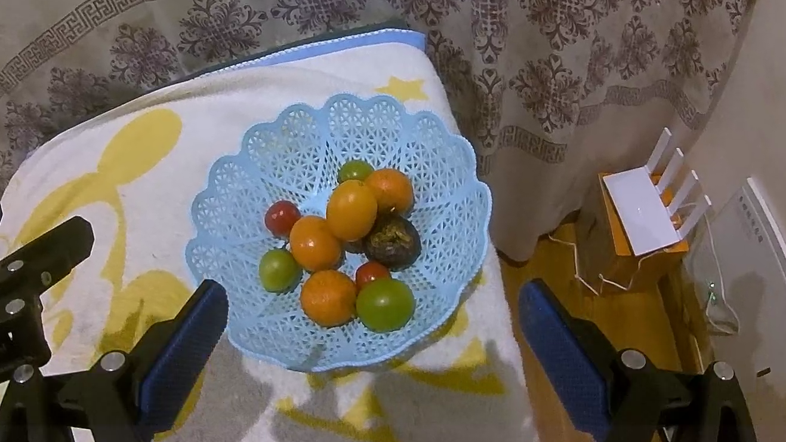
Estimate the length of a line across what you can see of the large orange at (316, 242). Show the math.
Physical size ≈ 3.2 cm
Edges: (294, 257), (332, 233)
Apparent size = √((332 - 294)² + (257 - 233)²) = 45 px
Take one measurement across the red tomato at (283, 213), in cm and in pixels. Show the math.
Physical size ≈ 2.9 cm
Edges: (271, 232), (291, 202)
Apparent size = √((291 - 271)² + (232 - 202)²) = 36 px
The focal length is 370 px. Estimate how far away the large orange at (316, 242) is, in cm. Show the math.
Distance = focal length × physical size / apparent size = 370 × 3.2 / 45 = 26.3 cm
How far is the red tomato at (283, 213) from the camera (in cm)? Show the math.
Distance = focal length × physical size / apparent size = 370 × 2.9 / 36 = 29.8 cm
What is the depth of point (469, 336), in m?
0.22
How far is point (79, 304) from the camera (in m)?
0.29
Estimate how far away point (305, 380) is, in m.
0.22
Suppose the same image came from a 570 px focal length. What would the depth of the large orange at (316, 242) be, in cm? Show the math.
Distance = focal length × physical size / apparent size = 570 × 3.2 / 45 = 40.5 cm
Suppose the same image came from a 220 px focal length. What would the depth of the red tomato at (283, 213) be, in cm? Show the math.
Distance = focal length × physical size / apparent size = 220 × 2.9 / 36 = 17.7 cm
